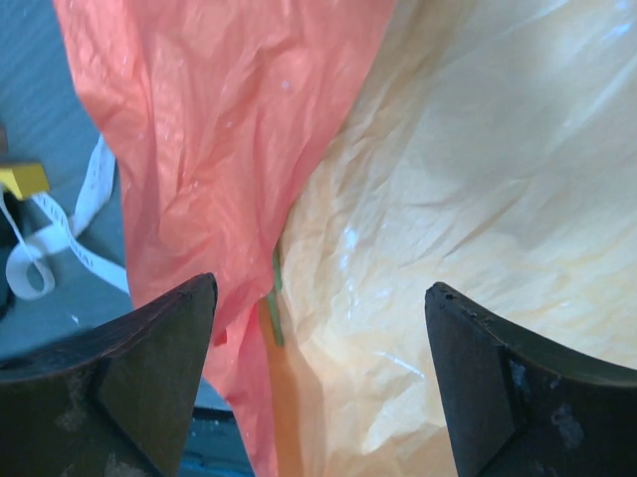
Does the end effector have to travel left to line up with the yellow block? (yes/no)
Yes
Depth of the yellow block from the viewer? A rough figure will do. Tell me briefly.
Maybe 0.36 metres.
